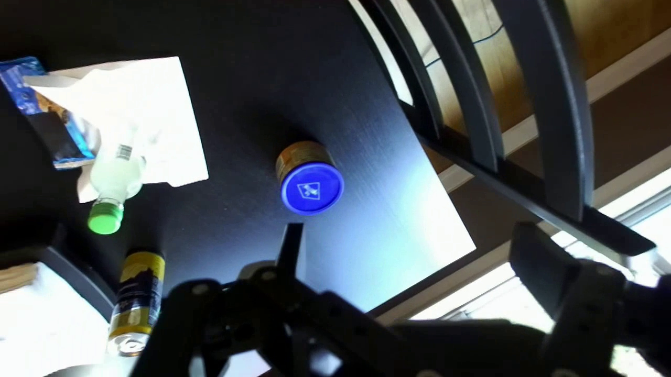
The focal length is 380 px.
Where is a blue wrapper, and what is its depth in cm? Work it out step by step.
Position in the image: (50, 118)
Endpoints: (13, 60), (80, 165)
Span in the image = sqrt((80 - 13)**2 + (165 - 60)**2) = 125 px
Real span ~ 12.8 cm
Distance from the camera = focal length * real span / span in the image = 380 * 12.8 / 125 = 38.9 cm
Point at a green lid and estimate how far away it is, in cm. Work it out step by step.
Position in the image: (106, 215)
Endpoints: (100, 234), (109, 202)
Span in the image = sqrt((109 - 100)**2 + (234 - 202)**2) = 33 px
Real span ~ 3.0 cm
Distance from the camera = focal length * real span / span in the image = 380 * 3.0 / 33 = 34.5 cm
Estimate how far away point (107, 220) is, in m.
0.344
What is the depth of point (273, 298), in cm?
10.5
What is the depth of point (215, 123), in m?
0.499
